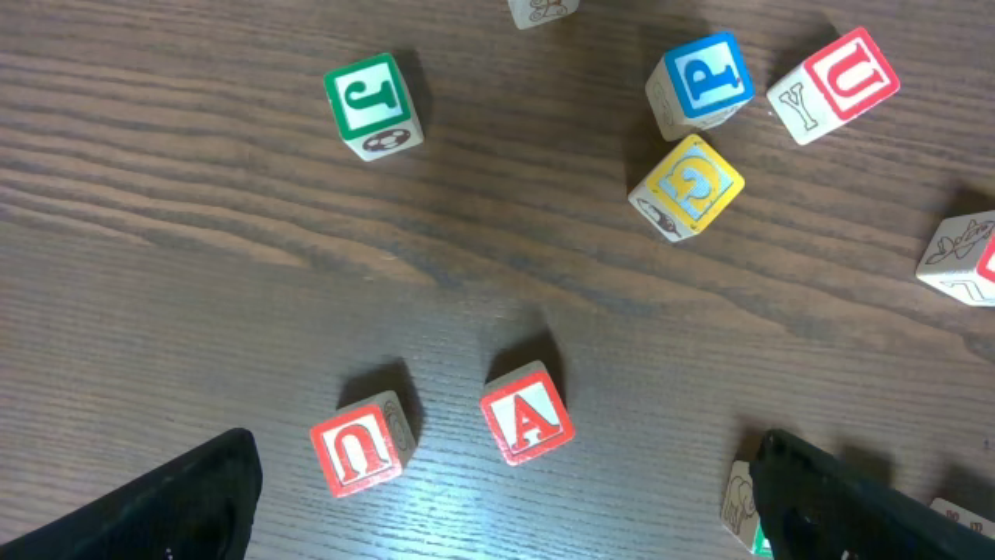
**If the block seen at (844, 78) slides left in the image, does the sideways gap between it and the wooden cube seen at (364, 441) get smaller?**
yes

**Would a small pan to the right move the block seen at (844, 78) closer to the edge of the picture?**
no

